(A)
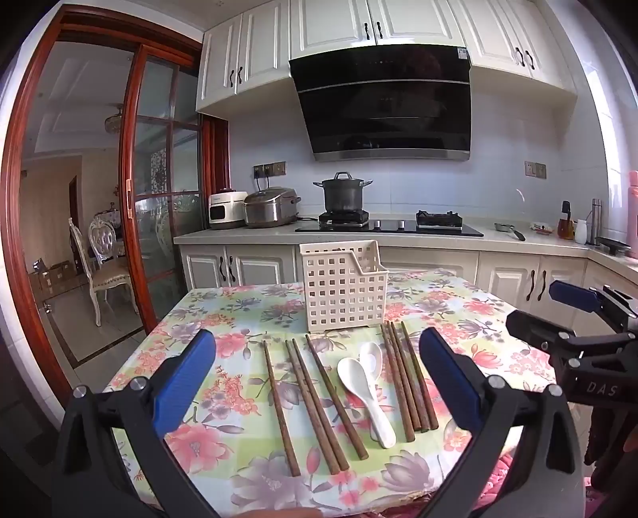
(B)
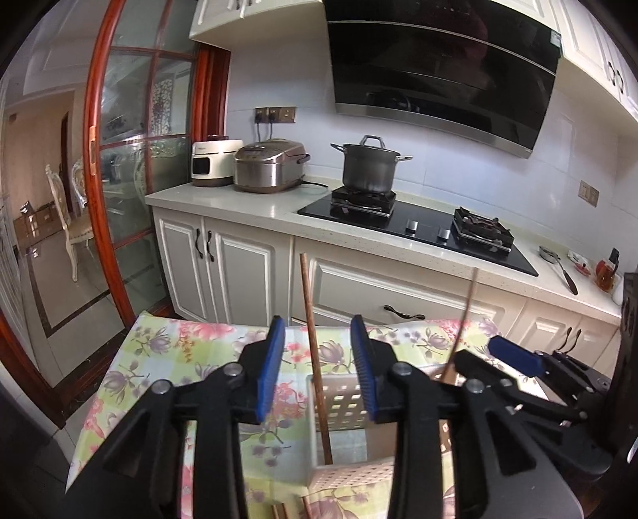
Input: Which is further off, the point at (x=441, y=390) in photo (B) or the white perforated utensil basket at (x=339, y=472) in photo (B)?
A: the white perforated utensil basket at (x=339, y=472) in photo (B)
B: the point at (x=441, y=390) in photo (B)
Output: A
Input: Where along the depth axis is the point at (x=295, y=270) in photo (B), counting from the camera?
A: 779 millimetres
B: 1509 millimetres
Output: A
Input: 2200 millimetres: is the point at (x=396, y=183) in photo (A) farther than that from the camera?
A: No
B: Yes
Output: A
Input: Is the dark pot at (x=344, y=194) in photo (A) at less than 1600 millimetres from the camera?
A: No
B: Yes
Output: B
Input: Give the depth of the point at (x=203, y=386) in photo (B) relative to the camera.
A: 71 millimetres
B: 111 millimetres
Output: A
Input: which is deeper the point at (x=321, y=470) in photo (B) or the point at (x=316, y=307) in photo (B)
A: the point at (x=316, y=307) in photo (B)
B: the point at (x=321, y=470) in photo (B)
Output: A
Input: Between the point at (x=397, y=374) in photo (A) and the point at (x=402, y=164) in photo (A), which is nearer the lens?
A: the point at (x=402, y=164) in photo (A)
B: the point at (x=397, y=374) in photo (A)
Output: B
